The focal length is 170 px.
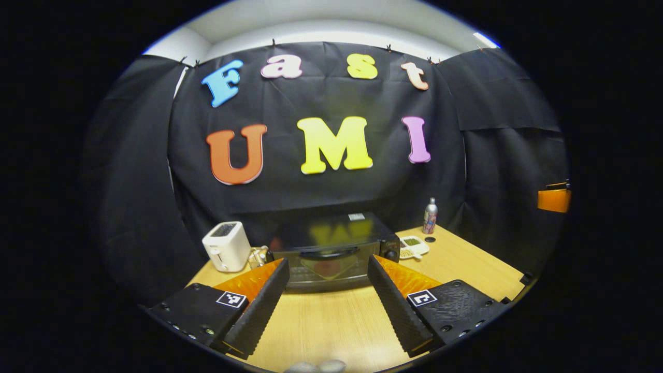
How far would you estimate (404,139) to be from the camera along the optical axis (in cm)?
74.6

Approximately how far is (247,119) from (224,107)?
177 mm

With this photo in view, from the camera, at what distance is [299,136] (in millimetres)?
675

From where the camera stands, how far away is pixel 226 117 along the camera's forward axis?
1.972 feet

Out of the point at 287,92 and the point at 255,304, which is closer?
the point at 255,304

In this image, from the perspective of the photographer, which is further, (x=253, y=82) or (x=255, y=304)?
(x=253, y=82)

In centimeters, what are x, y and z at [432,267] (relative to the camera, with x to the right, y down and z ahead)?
(33.4, 28.4, 40.7)

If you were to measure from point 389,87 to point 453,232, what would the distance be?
111.1 centimetres

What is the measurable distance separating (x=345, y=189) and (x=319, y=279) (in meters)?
0.454

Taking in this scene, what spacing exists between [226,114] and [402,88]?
0.949 metres

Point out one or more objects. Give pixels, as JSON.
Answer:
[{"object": "wooden counter", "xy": [336, 321]}]

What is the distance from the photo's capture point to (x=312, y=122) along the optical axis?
0.675m

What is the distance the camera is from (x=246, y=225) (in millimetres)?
664

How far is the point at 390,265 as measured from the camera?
118 millimetres

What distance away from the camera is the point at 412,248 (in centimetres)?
52.1

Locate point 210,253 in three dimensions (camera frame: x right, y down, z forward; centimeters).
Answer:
(-39.4, 23.4, 39.9)

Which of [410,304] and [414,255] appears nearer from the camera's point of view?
[410,304]

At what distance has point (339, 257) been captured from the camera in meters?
0.347
